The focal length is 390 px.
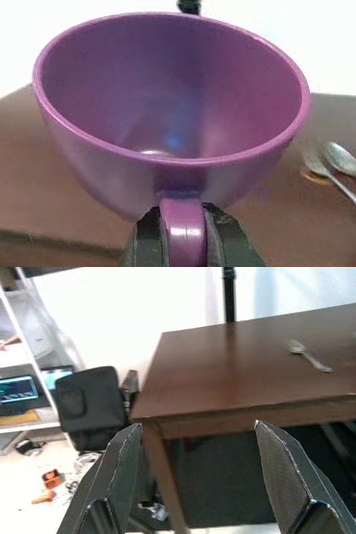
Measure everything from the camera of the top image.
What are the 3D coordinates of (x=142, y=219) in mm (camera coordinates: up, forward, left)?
(-21, 95, 9)

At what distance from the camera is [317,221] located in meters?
0.41

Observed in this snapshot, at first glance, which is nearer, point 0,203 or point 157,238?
point 157,238

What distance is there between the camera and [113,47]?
0.17 metres

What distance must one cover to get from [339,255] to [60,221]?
26.6 centimetres

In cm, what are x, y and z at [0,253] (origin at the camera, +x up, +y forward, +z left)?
(-12.3, 37.6, 18.3)

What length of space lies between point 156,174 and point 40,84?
45 millimetres

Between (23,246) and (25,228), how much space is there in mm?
21

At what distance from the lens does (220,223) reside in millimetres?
92

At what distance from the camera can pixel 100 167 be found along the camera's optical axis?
108mm

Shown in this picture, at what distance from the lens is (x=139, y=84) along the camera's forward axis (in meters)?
0.18

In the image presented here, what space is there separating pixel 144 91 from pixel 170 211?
95 mm

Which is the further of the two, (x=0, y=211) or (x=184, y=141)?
(x=0, y=211)

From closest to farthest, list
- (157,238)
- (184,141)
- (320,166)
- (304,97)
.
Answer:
(157,238) → (304,97) → (184,141) → (320,166)

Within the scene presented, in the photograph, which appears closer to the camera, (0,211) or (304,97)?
(304,97)

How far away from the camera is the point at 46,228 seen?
0.36 metres

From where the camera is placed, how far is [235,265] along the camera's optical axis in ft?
0.26

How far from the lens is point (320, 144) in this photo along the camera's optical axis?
0.60 m

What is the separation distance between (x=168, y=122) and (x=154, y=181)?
0.09 m

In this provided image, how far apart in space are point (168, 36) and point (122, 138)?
0.05 meters

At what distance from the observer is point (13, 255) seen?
0.37 meters

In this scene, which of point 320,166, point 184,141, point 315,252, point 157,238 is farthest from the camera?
point 320,166

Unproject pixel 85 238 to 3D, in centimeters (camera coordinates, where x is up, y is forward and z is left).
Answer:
(-9.9, 35.4, 8.8)
